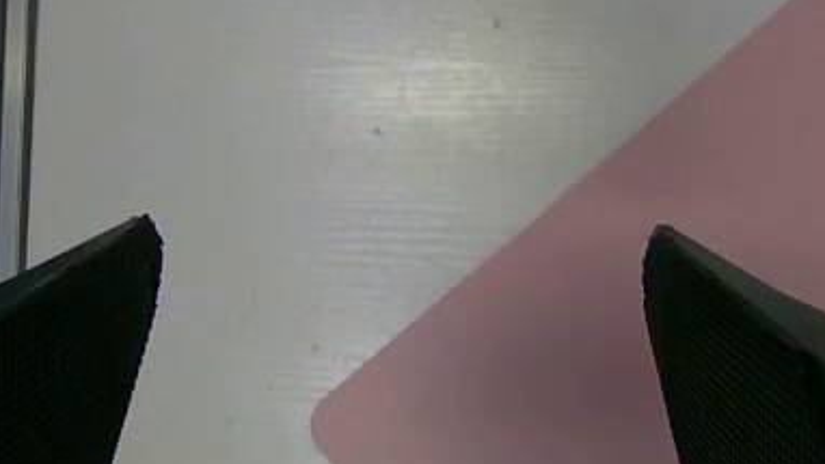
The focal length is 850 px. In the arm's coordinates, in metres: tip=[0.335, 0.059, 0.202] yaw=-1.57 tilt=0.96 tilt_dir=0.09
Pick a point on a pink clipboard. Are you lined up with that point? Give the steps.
Pink clipboard: at (502, 434)
Spot straight below the gripper: (474, 219)
Gap right in the image ≈ 0.011 m
Gap up in the image ≈ -0.085 m
Image right, in the arm's axes = (cos(yaw), sin(yaw)) = (cos(-1.57), sin(-1.57)) = (0.001, -1.000)
Image up, in the arm's axes = (-sin(yaw), cos(yaw)) = (1.000, 0.001)
Move = gap right × image right + gap up × image up = 0.011 × (0.001, -1.000) + (-0.085) × (1.000, 0.001) = (-0.085, -0.011) m
New position = tip + move = (0.335, 0.059) + (-0.085, -0.011) = (0.250, 0.048) m
Distance to move = √((-0.085)² + (-0.011)²) = 0.086 m
Lined up (within 0.02 m)? 0.086 ≥ 0.02, so no
